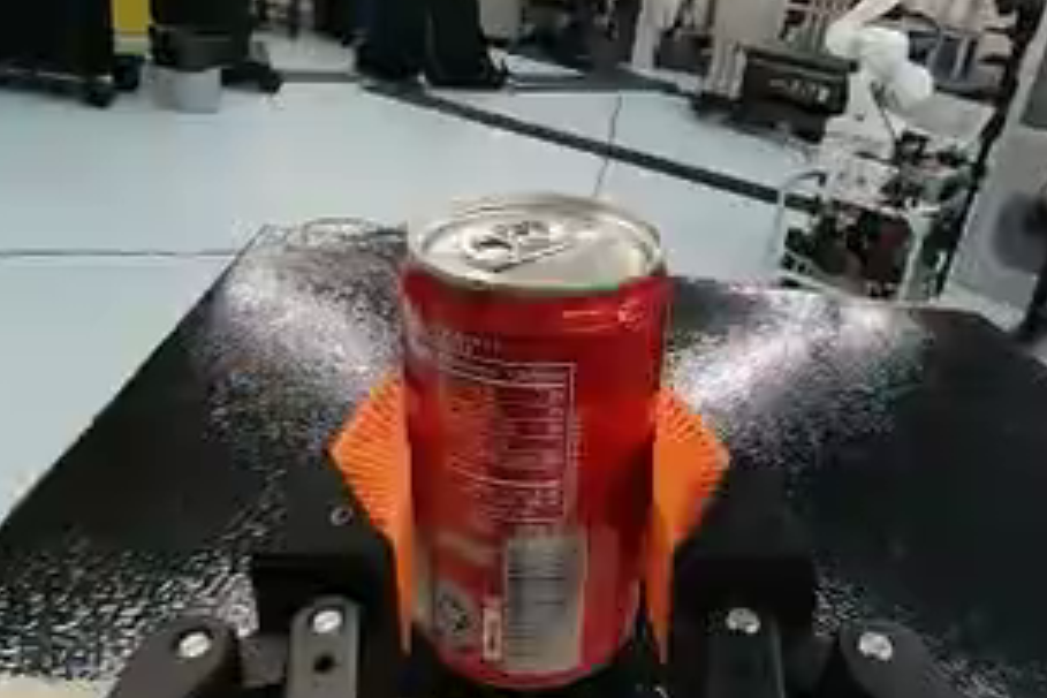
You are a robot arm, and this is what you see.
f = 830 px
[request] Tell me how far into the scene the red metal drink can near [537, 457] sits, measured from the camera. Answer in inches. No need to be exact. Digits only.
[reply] 7
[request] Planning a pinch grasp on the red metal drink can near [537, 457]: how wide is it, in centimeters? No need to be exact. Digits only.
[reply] 5
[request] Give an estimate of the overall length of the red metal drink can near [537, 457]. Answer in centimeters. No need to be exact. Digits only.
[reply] 11
